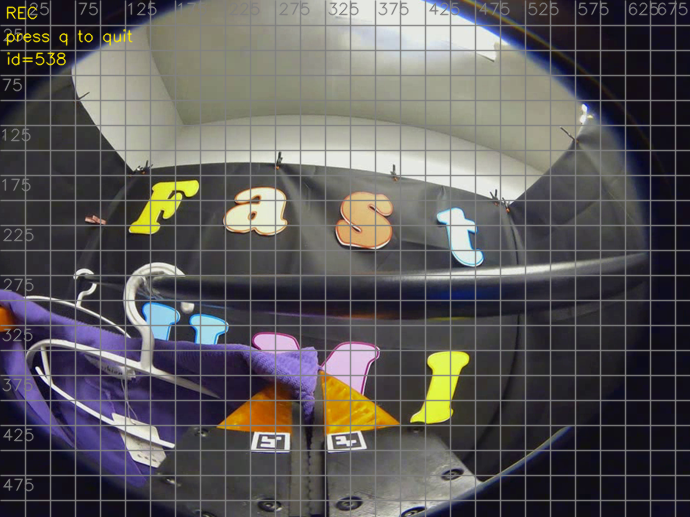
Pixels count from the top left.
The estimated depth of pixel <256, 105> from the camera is 1.368 metres.
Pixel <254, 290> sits 0.081 metres from the camera.
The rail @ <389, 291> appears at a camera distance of 0.068 metres.
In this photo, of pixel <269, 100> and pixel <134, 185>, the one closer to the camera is pixel <134, 185>.
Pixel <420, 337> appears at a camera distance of 0.594 metres.
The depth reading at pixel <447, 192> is 0.932 metres.
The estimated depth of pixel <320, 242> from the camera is 0.703 metres.
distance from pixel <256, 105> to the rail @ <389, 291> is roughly 2.060 metres
